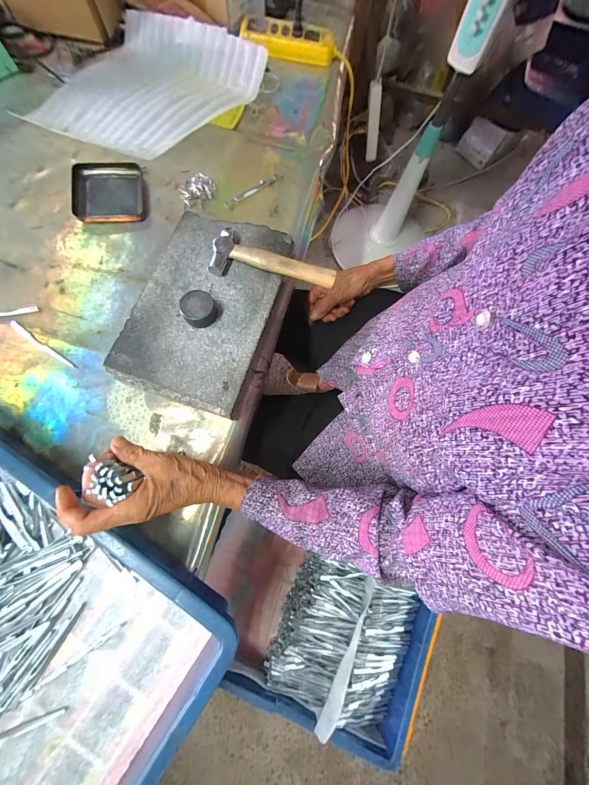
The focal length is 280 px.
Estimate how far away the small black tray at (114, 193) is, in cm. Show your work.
Opposite edges: (71, 194), (147, 194)
Real size parallel to the image plane ≈ 11.6 cm
Size in the image = 147 - 71 = 76 px
Distance = focal length * real size / size in the image = 280 * 11.6 / 76 = 42.7 cm
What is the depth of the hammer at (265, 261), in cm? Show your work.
Opposite edges: (210, 257), (336, 273)
Real size parallel to the image plane ≈ 15.7 cm
Size in the image = sqrt((336 - 210)^2 + (273 - 257)^2) = 127 px
Distance = focal length * real size / size in the image = 280 * 15.7 / 127 = 34.6 cm
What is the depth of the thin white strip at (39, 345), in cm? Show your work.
Opposite edges: (9, 321), (75, 368)
Real size parallel to the image plane ≈ 10.4 cm
Size in the image = sqrt((75 - 9)^2 + (368 - 321)^2) = 81 px
Distance = focal length * real size / size in the image = 280 * 10.4 / 81 = 36.0 cm
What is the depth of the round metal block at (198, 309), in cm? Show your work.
Opposite edges: (179, 309), (219, 309)
Real size parallel to the image plane ≈ 4.6 cm
Size in the image = 219 - 179 = 40 px
Distance = focal length * real size / size in the image = 280 * 4.6 / 40 = 32.2 cm
